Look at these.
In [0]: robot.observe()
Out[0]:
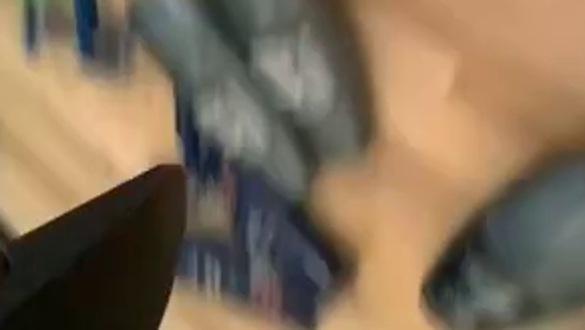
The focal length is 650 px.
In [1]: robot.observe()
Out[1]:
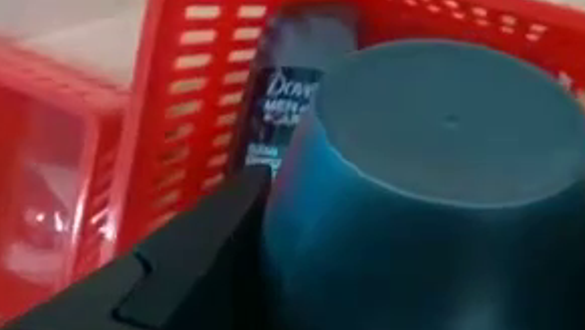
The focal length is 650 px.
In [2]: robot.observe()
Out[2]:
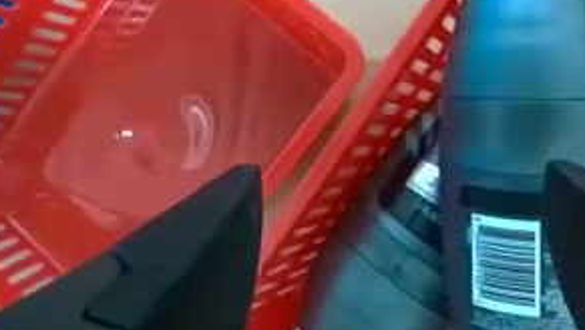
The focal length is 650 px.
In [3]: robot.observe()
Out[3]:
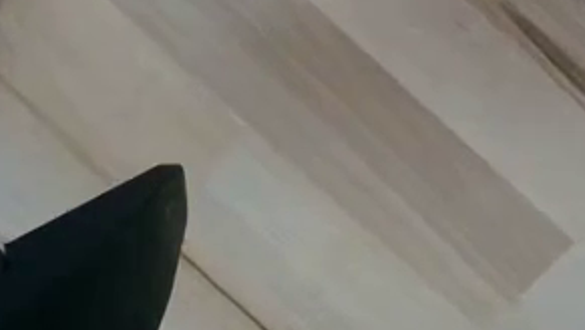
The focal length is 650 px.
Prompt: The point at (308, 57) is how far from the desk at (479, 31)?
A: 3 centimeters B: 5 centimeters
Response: B

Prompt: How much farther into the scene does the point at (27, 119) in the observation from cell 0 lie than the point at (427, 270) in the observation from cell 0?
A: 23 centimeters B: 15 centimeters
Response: B

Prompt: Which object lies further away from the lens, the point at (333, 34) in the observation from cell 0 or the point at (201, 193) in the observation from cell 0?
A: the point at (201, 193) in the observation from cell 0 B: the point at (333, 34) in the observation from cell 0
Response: A

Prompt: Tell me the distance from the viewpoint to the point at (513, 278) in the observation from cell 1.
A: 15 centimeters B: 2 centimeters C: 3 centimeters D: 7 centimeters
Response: D

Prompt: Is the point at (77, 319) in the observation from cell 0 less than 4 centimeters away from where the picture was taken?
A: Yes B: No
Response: B

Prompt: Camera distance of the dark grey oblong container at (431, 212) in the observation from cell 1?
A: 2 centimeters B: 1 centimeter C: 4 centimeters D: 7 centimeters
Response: D

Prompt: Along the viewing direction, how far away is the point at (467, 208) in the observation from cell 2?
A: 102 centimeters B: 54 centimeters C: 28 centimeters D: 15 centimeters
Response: D

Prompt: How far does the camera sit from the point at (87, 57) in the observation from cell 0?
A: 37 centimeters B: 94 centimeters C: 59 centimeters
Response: A

